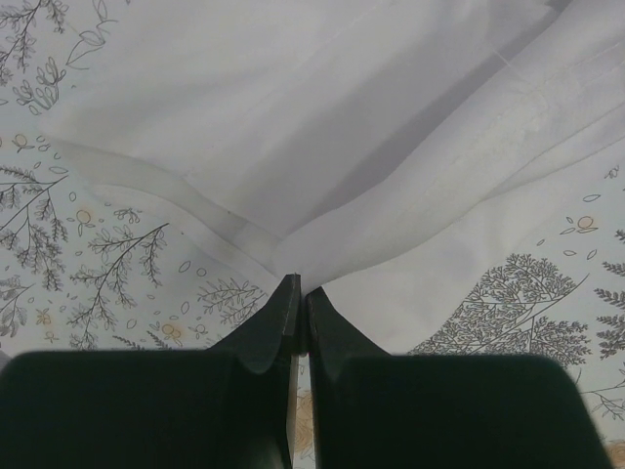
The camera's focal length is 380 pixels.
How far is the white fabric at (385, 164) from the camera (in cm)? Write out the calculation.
True span ≈ 29.1 cm
Endpoints: (78, 164), (608, 164)
Apparent span = 608 − 78 = 530 px
Depth = focal length × true span ÷ apparent span = 380 × 29.1 ÷ 530 = 20.9 cm
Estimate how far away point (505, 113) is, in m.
0.158
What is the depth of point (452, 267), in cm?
21.6
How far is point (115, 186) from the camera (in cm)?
22.9
